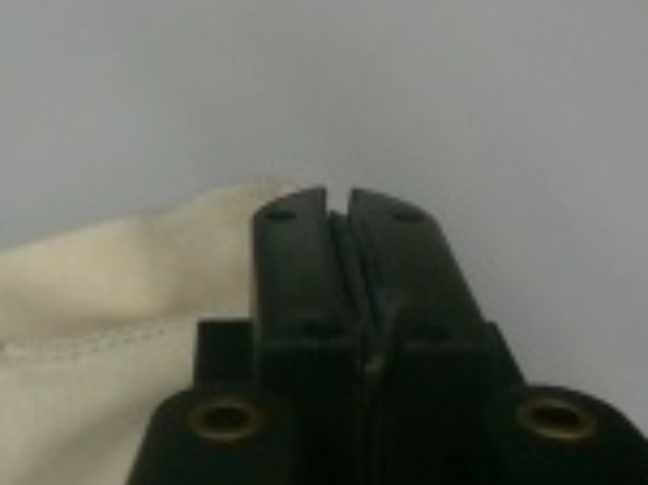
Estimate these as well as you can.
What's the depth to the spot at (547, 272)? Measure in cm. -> Maybe 21.8 cm.
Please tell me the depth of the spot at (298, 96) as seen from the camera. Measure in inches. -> Around 9.2 in.
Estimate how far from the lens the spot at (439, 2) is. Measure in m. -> 0.254 m or so.
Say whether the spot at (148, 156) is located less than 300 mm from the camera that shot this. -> yes
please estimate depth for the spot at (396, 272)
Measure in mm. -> 93 mm or so.
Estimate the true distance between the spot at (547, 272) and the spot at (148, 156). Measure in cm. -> 9.6 cm or so.
